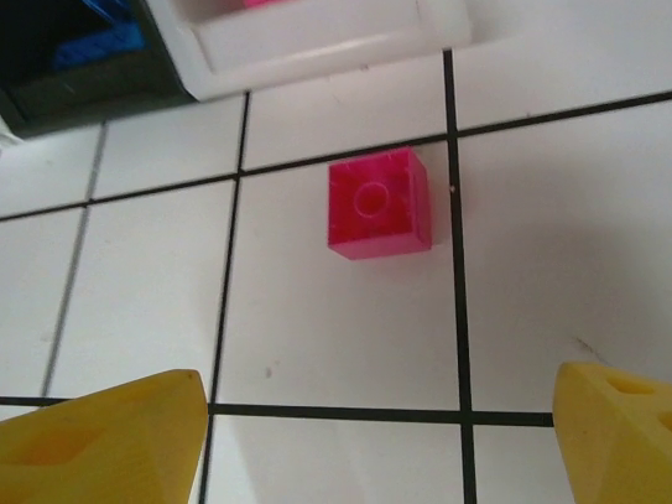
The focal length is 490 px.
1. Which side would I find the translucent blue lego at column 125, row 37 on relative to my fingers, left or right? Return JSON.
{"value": "left"}
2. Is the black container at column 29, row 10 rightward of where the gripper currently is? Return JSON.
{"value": false}
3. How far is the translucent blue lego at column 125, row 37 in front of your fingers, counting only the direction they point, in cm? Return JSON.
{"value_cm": 20}
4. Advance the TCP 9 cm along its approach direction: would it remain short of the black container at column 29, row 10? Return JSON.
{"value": true}
